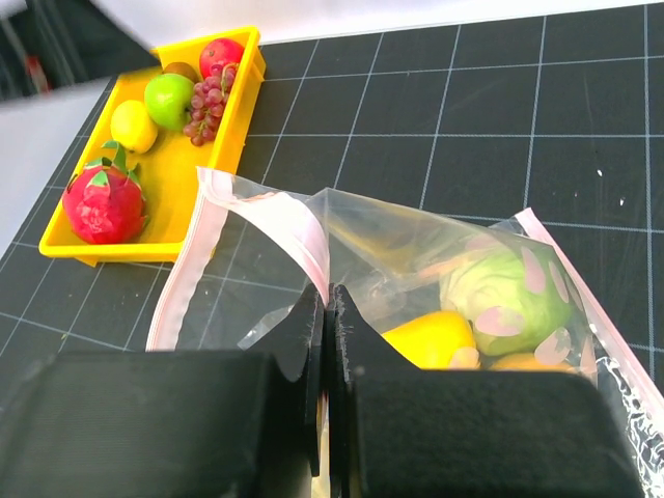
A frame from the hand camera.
| depth offset the point at (598, 68) relative to the point at (524, 387) | 0.419 meters |
| depth of the point at (231, 66) | 0.560 meters |
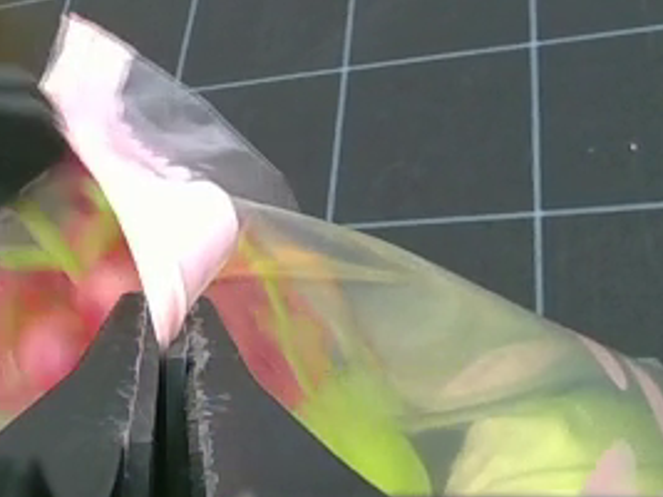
| depth of the point at (569, 162) | 0.497 meters |
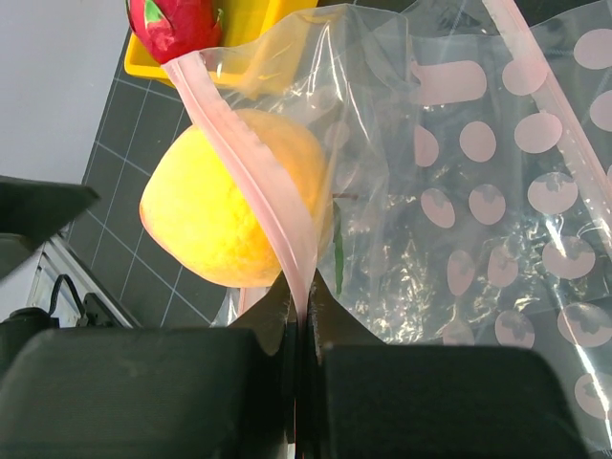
| depth of the point at (463, 158) | 0.271 meters |
